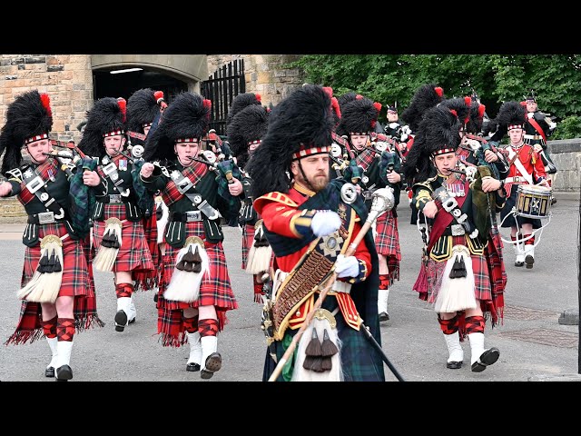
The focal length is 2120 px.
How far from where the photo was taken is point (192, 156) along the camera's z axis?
15945 millimetres

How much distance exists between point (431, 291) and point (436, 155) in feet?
3.30

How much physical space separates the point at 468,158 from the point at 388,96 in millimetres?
18885

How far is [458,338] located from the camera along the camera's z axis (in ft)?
52.5

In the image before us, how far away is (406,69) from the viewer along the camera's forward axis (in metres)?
38.7

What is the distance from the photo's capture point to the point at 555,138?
4053 centimetres

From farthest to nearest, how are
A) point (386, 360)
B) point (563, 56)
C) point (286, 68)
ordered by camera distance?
point (286, 68)
point (563, 56)
point (386, 360)

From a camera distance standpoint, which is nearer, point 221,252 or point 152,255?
point 221,252

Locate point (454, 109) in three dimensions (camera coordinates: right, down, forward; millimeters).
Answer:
(1399, -926, 18125)

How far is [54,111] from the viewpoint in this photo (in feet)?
134

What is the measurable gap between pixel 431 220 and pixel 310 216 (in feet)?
19.1

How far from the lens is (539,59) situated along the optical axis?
37719 millimetres

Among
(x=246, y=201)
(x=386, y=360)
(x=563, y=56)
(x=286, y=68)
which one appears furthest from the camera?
(x=286, y=68)

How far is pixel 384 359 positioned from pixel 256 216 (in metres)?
9.70

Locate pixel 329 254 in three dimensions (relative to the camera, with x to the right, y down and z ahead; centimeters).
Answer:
(19, 18, 1045)

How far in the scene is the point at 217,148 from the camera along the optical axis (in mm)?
20172

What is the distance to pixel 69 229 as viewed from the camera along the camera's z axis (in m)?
15.7

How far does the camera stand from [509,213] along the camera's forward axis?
25375 mm

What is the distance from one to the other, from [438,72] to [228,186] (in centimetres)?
2268

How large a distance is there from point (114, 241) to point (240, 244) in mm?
11365

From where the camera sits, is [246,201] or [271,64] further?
[271,64]

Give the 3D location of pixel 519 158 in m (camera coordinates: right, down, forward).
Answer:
(2.86, -0.74, 26.45)

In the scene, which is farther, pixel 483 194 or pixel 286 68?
pixel 286 68
